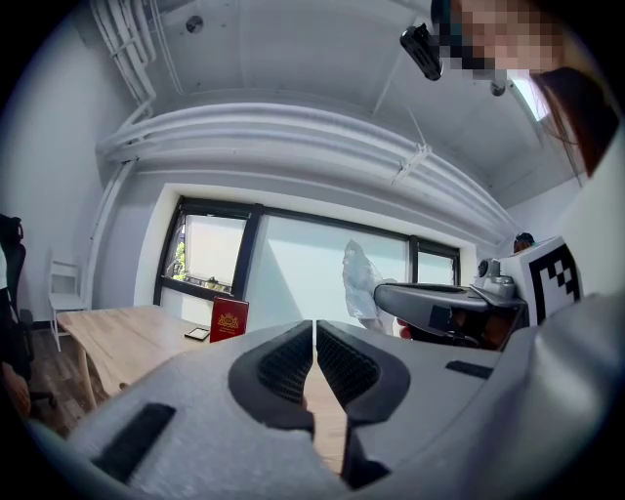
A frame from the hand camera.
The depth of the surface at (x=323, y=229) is 1.4 m.
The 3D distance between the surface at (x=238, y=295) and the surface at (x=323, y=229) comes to 1.0 m.
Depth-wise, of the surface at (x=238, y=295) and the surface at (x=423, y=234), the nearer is the surface at (x=238, y=295).
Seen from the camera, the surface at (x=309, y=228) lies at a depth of 1.4 m.
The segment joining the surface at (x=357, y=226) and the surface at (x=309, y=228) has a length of 0.5 m.
